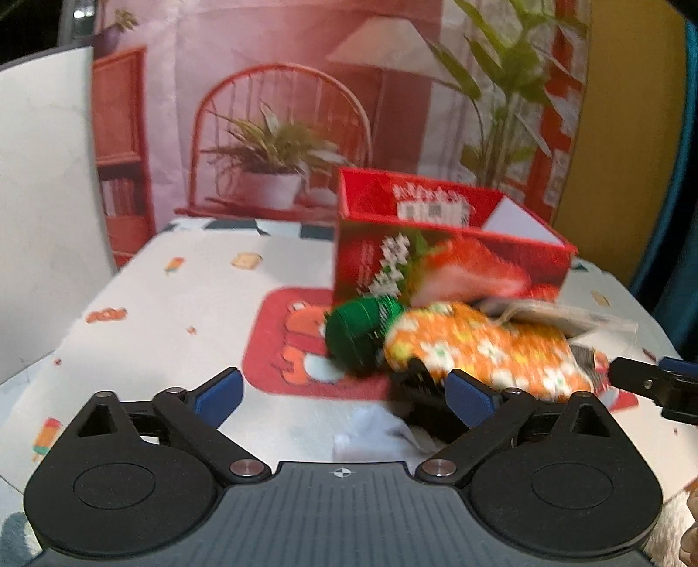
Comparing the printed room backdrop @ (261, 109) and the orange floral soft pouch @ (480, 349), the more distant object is the printed room backdrop.
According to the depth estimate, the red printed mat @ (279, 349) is 0.338 metres from the camera.
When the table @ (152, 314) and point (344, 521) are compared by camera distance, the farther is the table @ (152, 314).
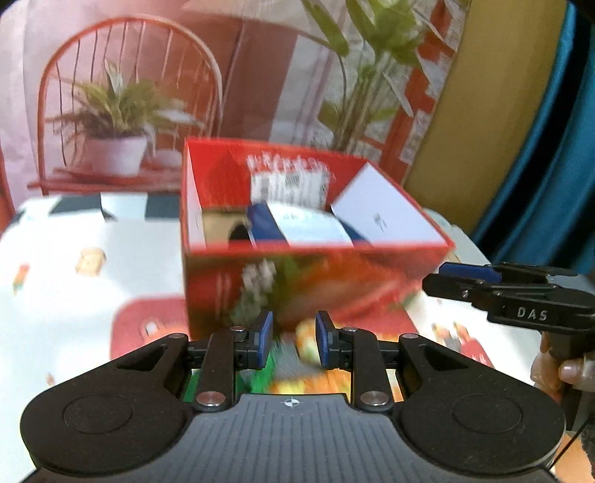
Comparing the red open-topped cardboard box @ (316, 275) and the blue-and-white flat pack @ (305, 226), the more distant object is the blue-and-white flat pack.
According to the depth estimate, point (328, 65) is 0.468 metres from the camera.
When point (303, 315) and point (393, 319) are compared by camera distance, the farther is point (393, 319).
